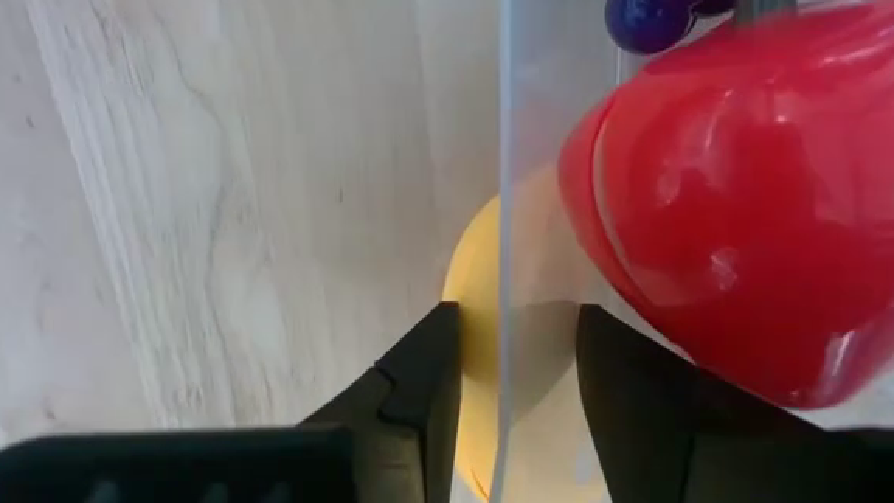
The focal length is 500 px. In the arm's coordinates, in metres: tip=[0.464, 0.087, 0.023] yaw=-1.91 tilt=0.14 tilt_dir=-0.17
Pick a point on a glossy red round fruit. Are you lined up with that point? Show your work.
Glossy red round fruit: pixel (772, 193)
Spot straight below the gripper: (527, 331)
Error right in the picture ≈ 0.030 m
Error up in the picture ≈ 0.034 m
Picture right, in the arm's axes = (cos(yaw), sin(yaw)) = (cos(-1.91), sin(-1.91)) = (-0.333, -0.943)
Picture up, in the arm's axes = (-sin(yaw), cos(yaw)) = (0.943, -0.333)
Move = error right × picture right + error up × picture up = 0.030 × (-0.333, -0.943) + 0.034 × (0.943, -0.333) = (0.022, -0.040) m
New position = tip + move = (0.464, 0.087) + (0.022, -0.040) = (0.486, 0.047) m
Length of the move = √(0.022² + (-0.040)²) = 0.046 m
Lined up (within 0.02 m)? 0.046 ≥ 0.02, so no
